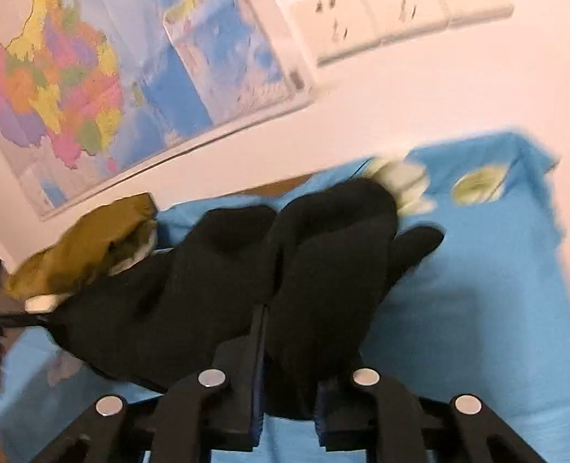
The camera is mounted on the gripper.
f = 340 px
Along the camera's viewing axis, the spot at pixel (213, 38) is 38.7 centimetres out.
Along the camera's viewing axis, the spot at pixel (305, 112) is 41.5 centimetres out.
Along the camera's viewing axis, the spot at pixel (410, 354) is 22.6 centimetres out.
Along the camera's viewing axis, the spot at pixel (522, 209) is 27.4 centimetres out.
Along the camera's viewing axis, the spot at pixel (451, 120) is 36.1 centimetres out.
